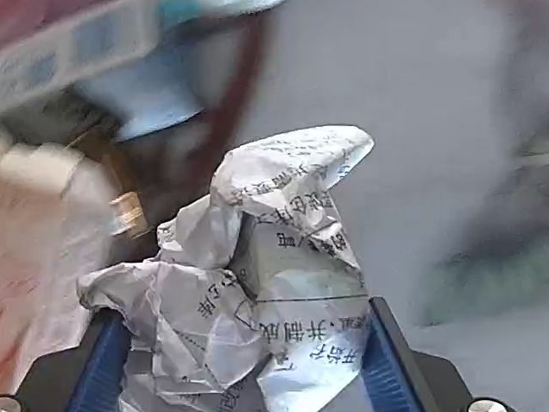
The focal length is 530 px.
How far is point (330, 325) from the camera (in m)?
0.102
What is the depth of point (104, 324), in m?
0.106
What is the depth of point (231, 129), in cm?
22.0
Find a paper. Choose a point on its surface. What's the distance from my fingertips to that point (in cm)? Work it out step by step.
Where the fingertips would meet: at (245, 325), depth ≈ 12.9 cm
Paper: at (247, 313), depth ≈ 10.2 cm
Ahead = object depth − fingertip depth = 10.2 − 12.9 = -2.7 cm
Right of the fingertips ≈ 0.0 cm
Down from the fingertips ≈ -1.0 cm
Total distance = √(ahead² + right² + down²) = √((-2.7)² + 0.0² + (-1.0)²) = 2.9 cm
